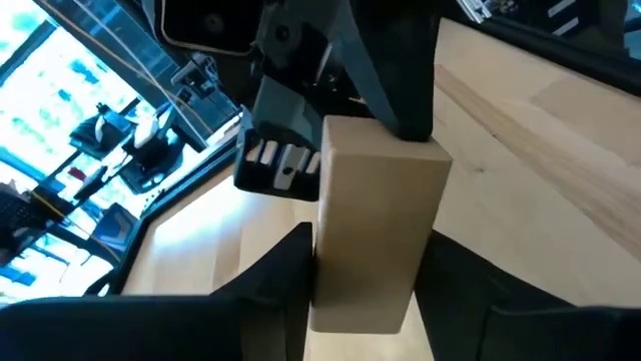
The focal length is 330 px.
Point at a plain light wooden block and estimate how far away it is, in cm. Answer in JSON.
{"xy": [377, 221], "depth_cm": 8.1}
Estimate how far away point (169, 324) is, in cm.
3.6
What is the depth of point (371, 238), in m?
0.084
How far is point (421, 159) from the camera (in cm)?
7.4
